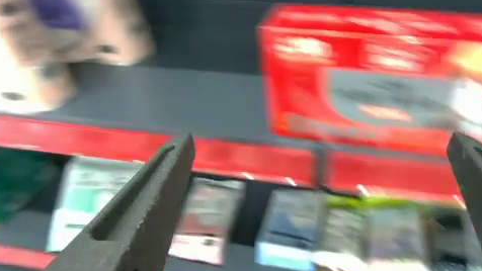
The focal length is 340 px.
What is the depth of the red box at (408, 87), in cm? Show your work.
Physical span ~ 13.0 cm
Edge pixels: (405, 150), (412, 11)
Span in the image = sqrt((412 - 405)**2 + (150 - 11)**2) = 139 px
Depth = focal length * physical span / span in the image = 340 * 13.0 / 139 = 31.8 cm
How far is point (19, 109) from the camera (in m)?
0.419
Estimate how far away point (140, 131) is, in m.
0.392
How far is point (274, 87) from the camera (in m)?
0.330
